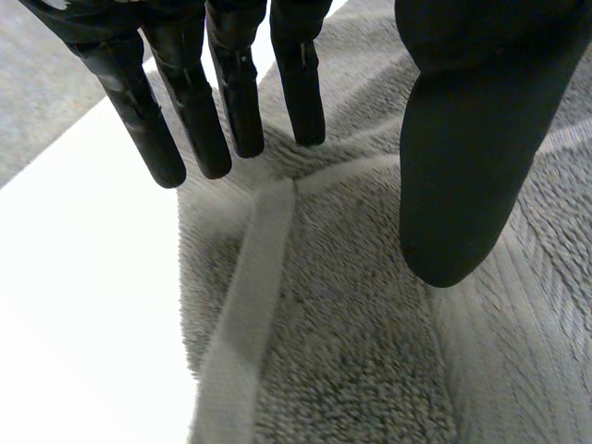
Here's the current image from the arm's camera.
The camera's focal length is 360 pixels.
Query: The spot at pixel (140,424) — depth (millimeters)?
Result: around 277 millimeters
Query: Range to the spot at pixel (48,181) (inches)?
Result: around 20.1 inches
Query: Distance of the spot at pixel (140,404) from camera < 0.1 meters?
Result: no
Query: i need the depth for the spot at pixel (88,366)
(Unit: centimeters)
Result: around 31.7 centimeters
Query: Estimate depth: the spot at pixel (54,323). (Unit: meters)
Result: around 0.355 meters
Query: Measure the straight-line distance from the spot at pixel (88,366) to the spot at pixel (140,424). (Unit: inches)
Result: around 3.1 inches
